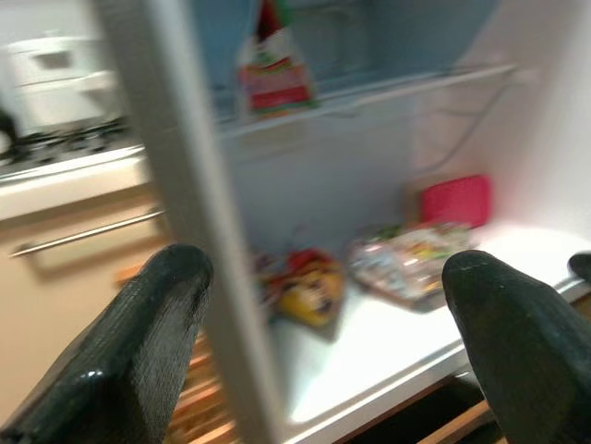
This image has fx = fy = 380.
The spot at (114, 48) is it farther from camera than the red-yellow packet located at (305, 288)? No.
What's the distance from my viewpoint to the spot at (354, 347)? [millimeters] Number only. 313
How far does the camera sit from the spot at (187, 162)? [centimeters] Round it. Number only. 17
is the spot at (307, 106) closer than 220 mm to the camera No.
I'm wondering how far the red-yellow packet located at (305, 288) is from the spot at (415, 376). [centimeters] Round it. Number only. 11
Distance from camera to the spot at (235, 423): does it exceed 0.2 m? Yes.
